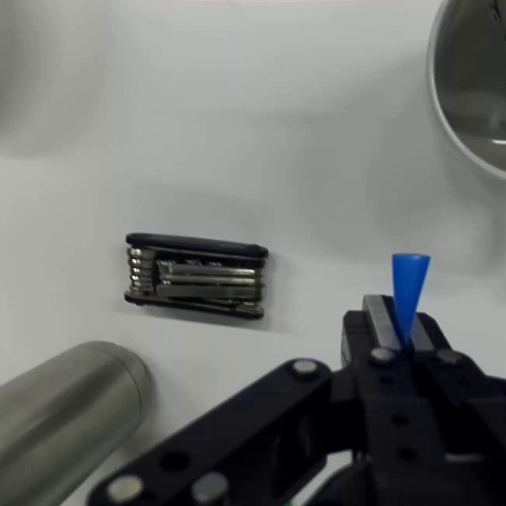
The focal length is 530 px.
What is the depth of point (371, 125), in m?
0.306
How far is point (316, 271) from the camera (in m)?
0.329
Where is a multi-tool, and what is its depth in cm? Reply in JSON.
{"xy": [198, 274], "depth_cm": 31.4}
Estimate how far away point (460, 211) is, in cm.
30.5
